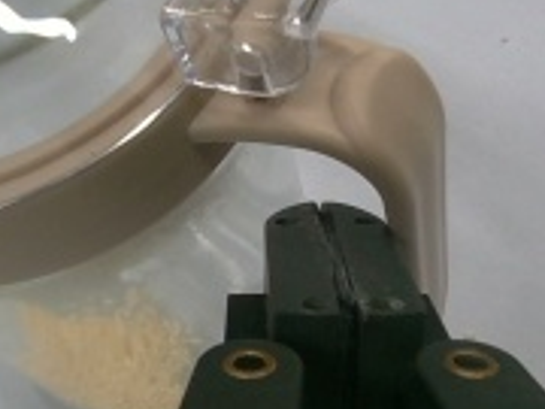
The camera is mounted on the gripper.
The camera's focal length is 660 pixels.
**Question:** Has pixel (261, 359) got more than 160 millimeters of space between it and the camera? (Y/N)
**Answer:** N

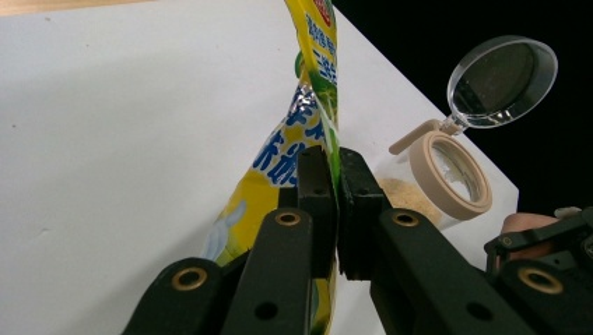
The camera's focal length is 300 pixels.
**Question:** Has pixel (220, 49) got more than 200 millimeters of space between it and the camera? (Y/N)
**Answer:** Y

